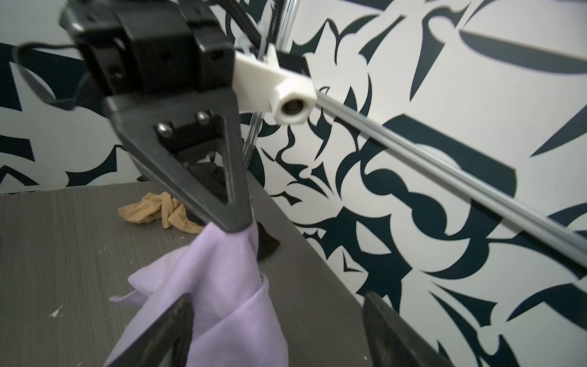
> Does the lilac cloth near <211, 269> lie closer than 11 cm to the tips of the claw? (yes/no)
Yes
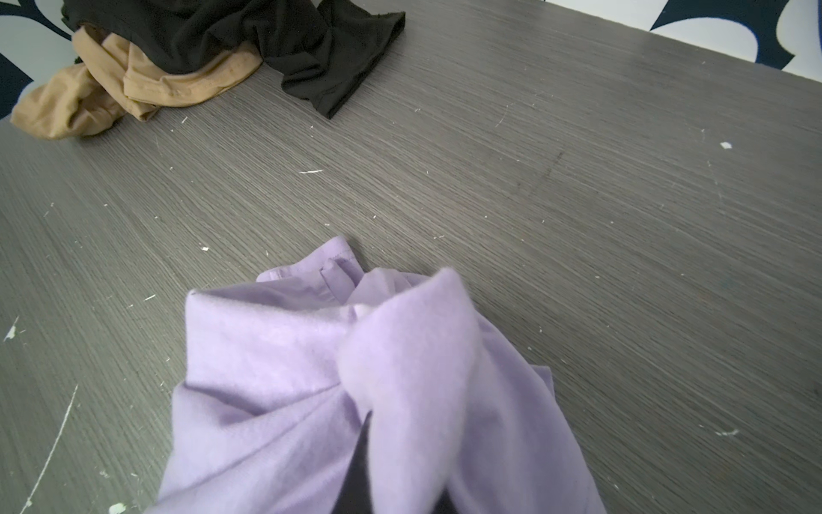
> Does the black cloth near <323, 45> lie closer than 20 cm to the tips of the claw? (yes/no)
No
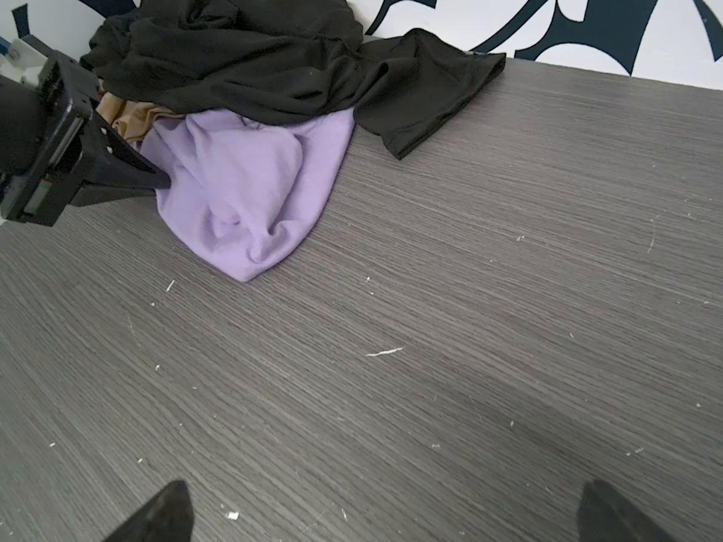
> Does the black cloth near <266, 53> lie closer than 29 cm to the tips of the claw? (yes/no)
No
